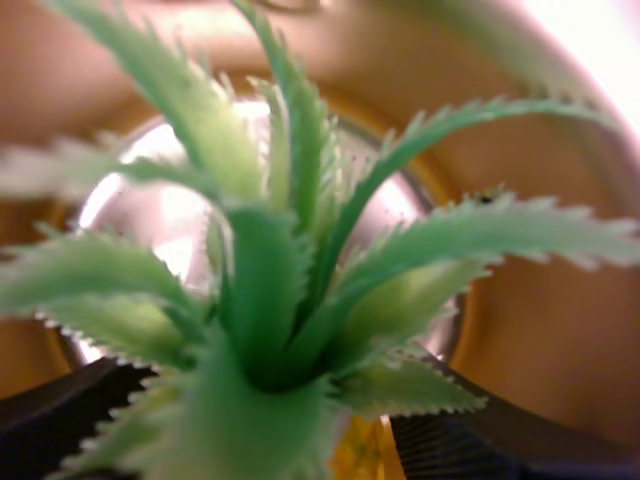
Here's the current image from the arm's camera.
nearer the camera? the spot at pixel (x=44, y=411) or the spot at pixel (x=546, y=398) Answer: The spot at pixel (x=44, y=411)
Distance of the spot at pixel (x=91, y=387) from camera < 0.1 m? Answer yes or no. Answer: Yes
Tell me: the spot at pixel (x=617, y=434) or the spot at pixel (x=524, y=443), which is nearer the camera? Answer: The spot at pixel (x=524, y=443)
